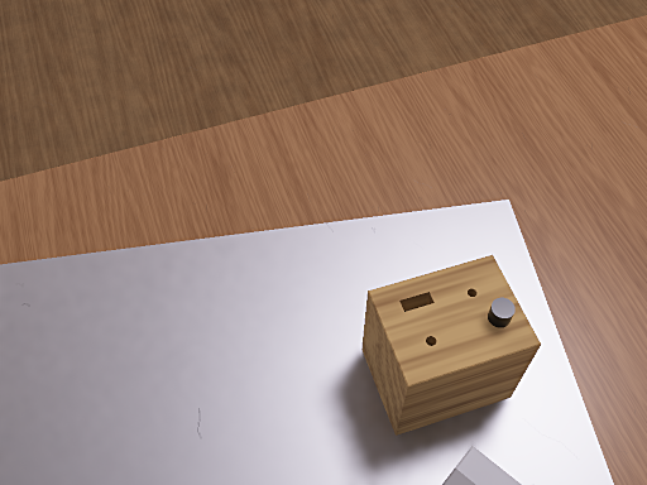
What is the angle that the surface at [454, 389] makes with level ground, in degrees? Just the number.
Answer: 90
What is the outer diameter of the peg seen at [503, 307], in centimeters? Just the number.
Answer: 1.1
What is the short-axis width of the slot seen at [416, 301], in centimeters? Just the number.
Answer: 0.6
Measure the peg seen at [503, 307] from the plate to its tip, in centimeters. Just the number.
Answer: 1.0
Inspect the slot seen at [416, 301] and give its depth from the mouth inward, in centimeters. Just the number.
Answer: 1.3
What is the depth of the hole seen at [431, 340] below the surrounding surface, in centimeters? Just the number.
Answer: 0.7
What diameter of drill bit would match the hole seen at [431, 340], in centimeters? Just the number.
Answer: 0.5
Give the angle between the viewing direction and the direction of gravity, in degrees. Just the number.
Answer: 33
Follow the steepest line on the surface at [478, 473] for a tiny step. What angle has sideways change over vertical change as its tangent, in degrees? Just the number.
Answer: 90
